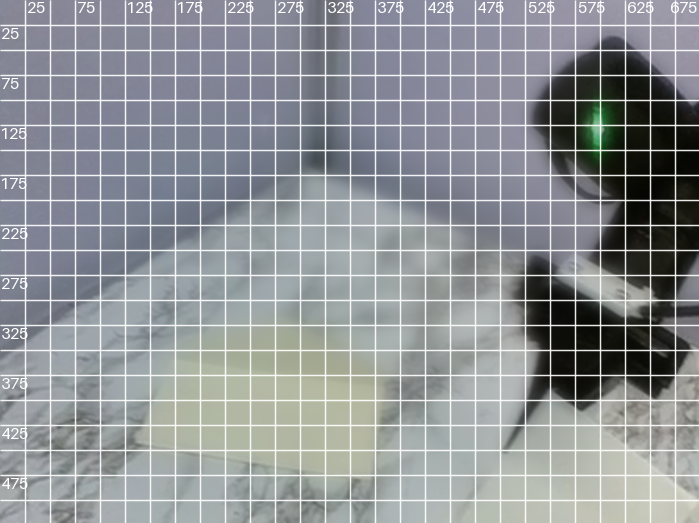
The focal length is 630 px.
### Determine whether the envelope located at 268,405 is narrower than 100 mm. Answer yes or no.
no

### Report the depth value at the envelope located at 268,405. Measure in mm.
594 mm

